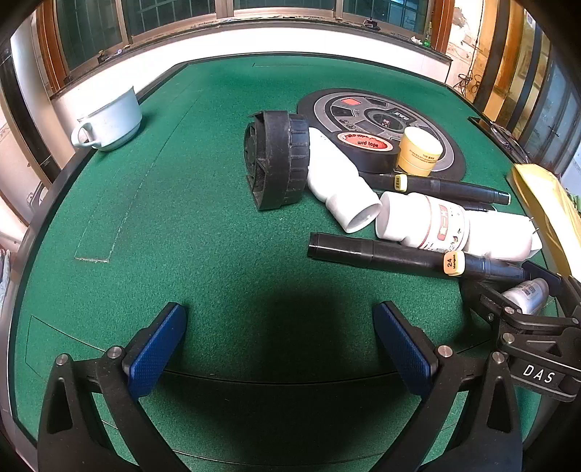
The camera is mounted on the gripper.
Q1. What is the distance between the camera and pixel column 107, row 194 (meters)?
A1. It's about 0.161 meters away.

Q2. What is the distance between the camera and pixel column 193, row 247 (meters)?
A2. It's about 0.132 meters away.

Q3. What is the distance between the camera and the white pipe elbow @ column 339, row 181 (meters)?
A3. It's about 0.124 meters away.

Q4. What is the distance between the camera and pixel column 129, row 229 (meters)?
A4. It's about 0.140 meters away.

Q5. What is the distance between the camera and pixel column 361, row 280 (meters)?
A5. It's about 0.121 meters away.

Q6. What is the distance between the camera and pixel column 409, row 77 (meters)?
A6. It's about 0.416 meters away.

